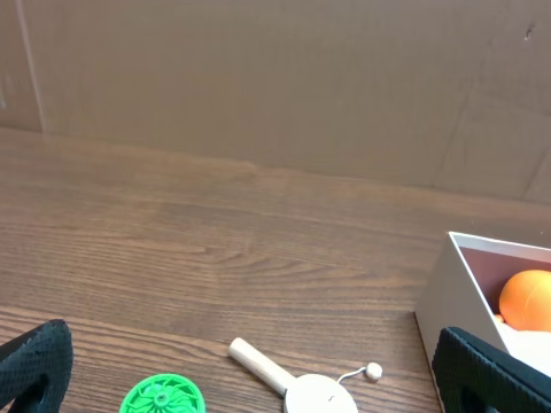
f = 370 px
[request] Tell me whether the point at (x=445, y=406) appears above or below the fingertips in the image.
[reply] The point at (x=445, y=406) appears below the fingertips in the image.
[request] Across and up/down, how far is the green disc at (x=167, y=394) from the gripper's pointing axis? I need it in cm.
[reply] Shift 5.5cm to the left and 13.5cm down.
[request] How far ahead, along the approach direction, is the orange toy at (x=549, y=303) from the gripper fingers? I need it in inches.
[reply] Roughly 6.0in.
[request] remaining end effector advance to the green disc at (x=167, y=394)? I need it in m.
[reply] The green disc at (x=167, y=394) is 0.087m ahead.
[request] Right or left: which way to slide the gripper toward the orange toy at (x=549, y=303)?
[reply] I'm going with right.
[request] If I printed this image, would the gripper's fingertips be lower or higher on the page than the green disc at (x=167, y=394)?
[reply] In the image, the gripper's fingertips appear higher than the green disc at (x=167, y=394).
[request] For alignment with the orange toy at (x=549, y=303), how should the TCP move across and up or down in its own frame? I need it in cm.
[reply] It's 22.7cm to the right and 11.9cm down.
